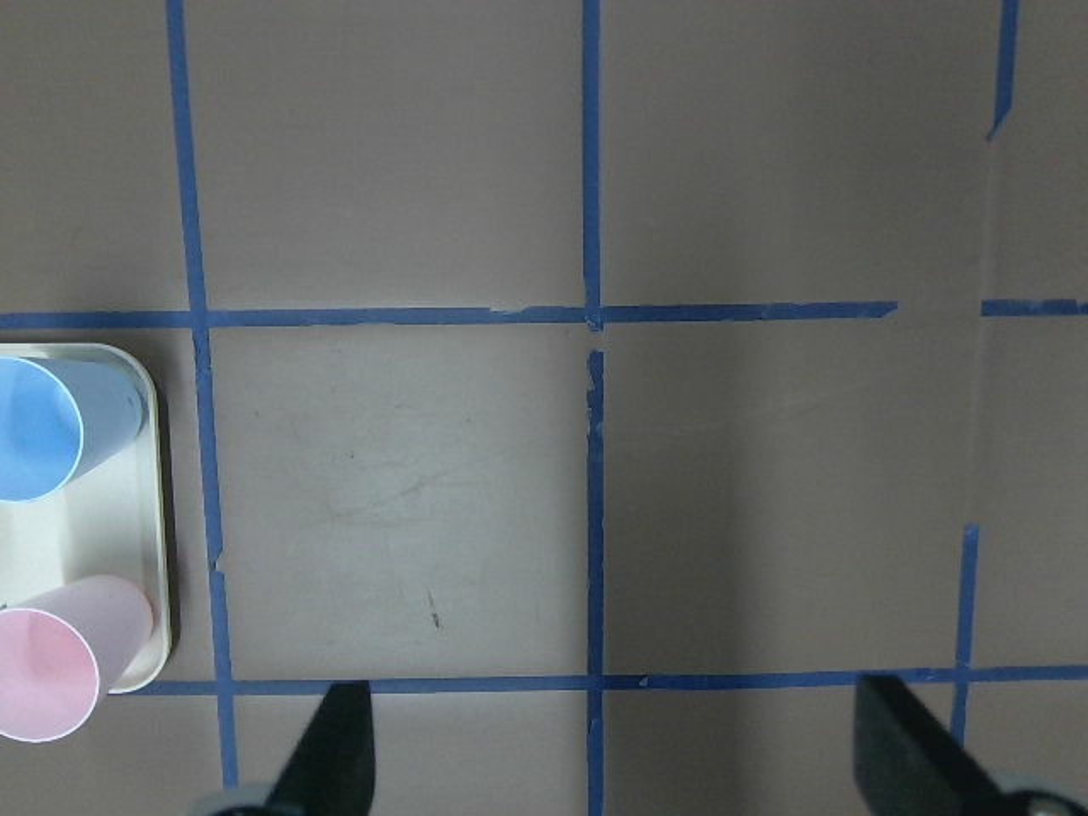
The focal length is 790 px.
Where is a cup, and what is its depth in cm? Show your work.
Location: (43, 679)
Opposite edges: (76, 582), (76, 728)
Size in pixels = 728 - 582 = 146 px
True size ≈ 8.3 cm
Depth = focal length × true size / size in pixels = 790 × 8.3 / 146 = 44.9 cm
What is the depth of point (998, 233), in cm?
47.6
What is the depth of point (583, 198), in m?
0.470
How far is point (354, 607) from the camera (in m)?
0.506
